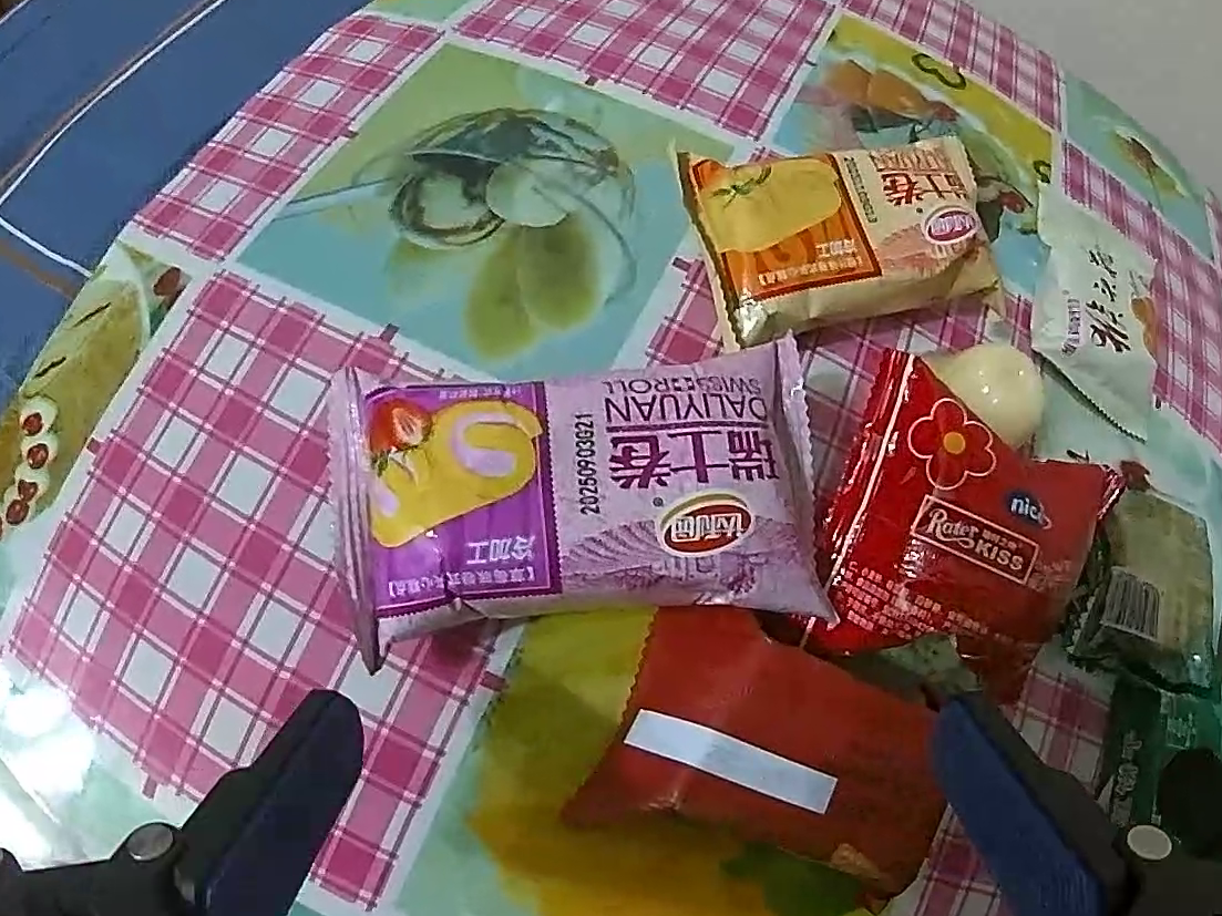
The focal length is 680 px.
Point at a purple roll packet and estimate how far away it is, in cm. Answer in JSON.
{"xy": [582, 496], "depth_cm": 12.6}
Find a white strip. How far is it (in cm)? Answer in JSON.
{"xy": [755, 760], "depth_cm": 12.7}
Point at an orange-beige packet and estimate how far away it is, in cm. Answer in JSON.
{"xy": [837, 230], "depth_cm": 16.9}
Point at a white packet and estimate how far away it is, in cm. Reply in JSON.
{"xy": [1091, 308], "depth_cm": 19.2}
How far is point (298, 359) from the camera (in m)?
0.159
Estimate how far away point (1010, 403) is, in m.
0.153
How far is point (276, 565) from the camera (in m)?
0.144
